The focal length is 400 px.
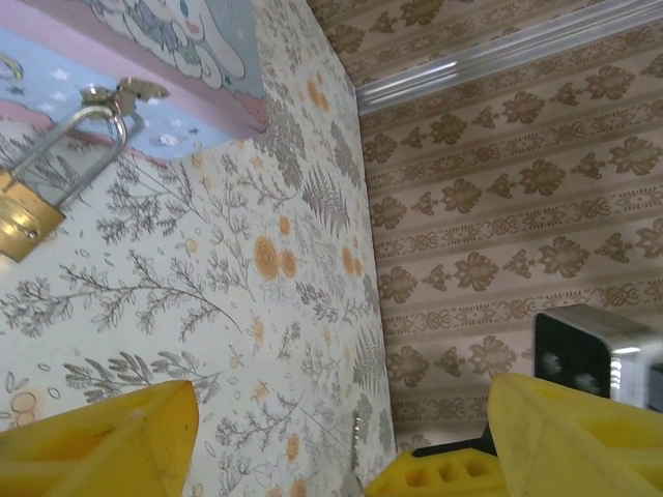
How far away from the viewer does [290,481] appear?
326 millimetres

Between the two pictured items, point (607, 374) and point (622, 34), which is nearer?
point (607, 374)

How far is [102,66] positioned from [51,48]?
0.02 metres

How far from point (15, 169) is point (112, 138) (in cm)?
6.4

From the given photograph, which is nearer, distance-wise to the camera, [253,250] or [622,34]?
[253,250]

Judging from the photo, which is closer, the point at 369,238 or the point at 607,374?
the point at 607,374

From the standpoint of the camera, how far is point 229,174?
0.33m

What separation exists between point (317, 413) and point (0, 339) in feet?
0.95

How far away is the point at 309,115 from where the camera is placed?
532 mm

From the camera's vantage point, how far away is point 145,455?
2.82 inches

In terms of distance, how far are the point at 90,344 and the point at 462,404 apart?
57.5cm

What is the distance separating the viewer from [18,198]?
154 mm

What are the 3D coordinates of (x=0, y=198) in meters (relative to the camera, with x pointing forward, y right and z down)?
(0.150, -0.126, -0.019)

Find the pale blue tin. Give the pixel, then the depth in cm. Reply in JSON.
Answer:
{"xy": [197, 62], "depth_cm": 19.0}

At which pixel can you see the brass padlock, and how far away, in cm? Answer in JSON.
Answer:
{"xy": [21, 222], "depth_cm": 15.7}

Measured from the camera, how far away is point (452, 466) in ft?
0.51

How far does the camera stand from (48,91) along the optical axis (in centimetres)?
16.2

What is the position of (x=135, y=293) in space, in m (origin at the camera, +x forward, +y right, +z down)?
(0.221, -0.110, 0.024)

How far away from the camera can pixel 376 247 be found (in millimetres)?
760
